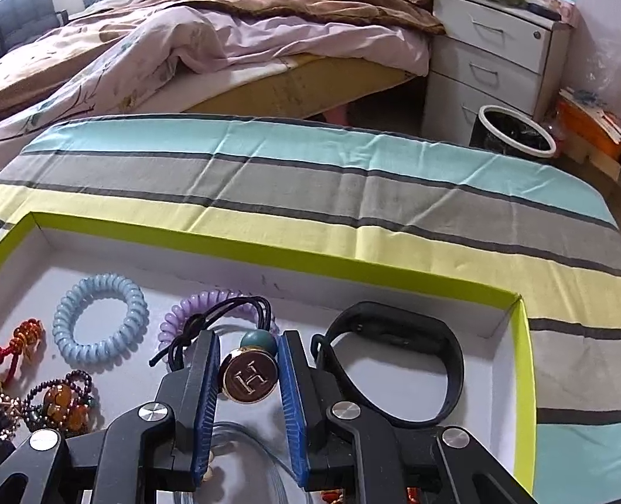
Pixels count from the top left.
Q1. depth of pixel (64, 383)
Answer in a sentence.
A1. It's about 12.1 centimeters away.

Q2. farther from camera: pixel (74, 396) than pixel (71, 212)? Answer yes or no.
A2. no

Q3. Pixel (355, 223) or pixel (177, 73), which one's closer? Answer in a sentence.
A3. Pretty sure it's pixel (355, 223).

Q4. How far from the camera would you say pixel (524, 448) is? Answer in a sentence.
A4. That's 9.9 centimeters.

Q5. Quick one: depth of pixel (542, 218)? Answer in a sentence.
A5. It's about 22.0 centimeters away.

